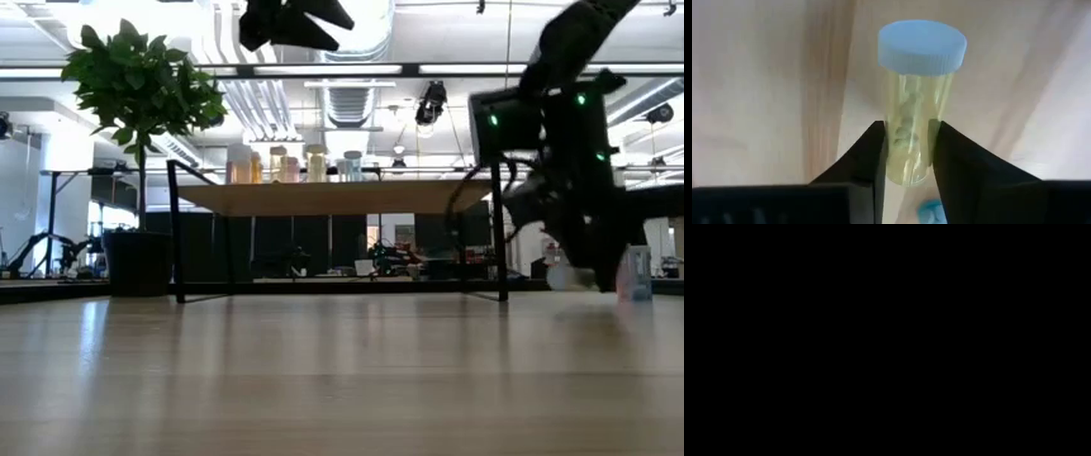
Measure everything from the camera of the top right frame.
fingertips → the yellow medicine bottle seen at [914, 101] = 0.024 m
